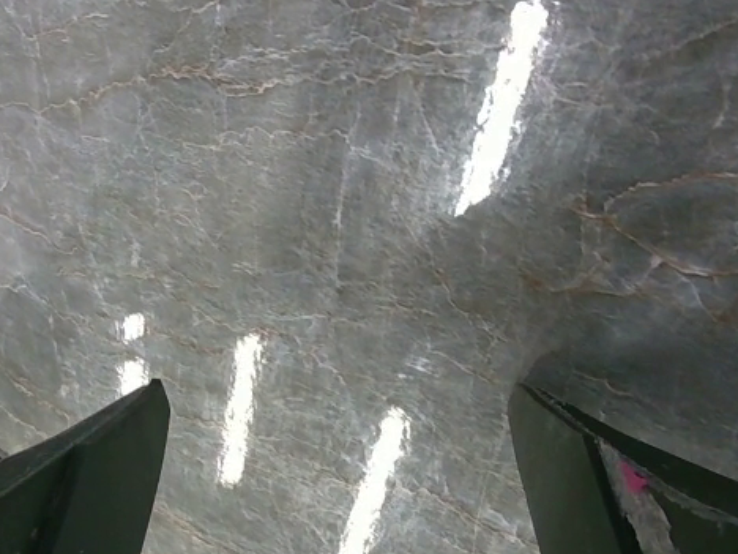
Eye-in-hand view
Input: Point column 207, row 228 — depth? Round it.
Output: 19 centimetres.
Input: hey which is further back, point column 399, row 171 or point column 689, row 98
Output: Point column 399, row 171.
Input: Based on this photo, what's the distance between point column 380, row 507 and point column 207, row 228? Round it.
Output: 10 centimetres.
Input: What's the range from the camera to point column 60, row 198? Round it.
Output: 23 centimetres.
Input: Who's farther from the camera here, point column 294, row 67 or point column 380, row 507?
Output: Point column 380, row 507.
